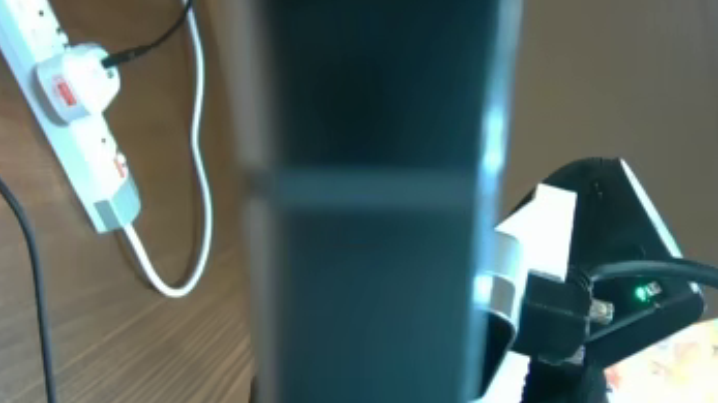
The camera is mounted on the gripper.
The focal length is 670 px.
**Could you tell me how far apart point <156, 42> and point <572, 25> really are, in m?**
roughly 0.53 m

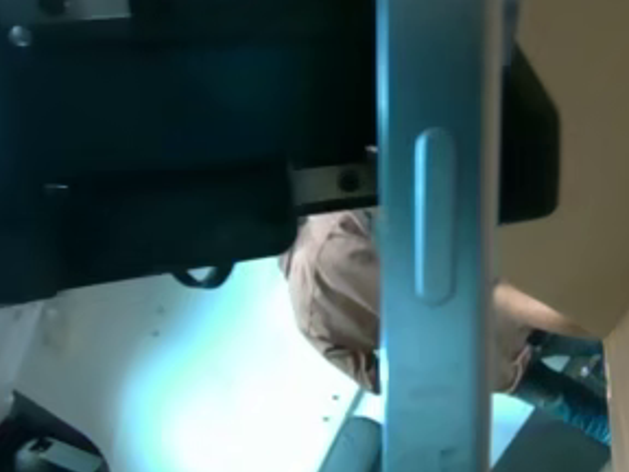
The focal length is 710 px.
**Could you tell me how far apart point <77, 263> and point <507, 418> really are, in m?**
roughly 2.90 m

